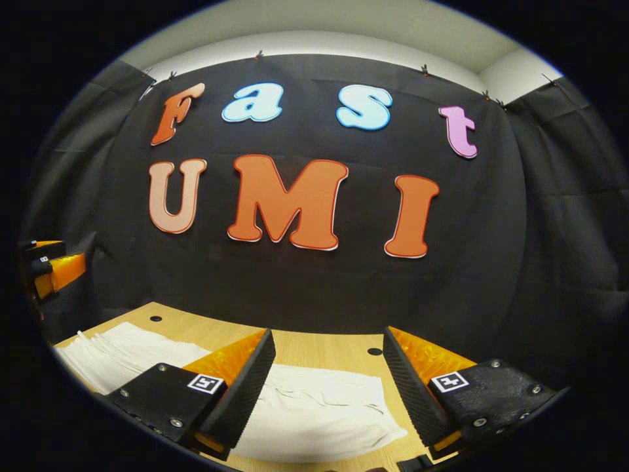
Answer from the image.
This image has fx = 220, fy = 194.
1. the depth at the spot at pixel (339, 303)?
Roughly 73.0 centimetres.
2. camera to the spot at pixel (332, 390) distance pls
It's about 38.1 centimetres away.
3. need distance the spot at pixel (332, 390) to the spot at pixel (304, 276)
About 43.4 centimetres.
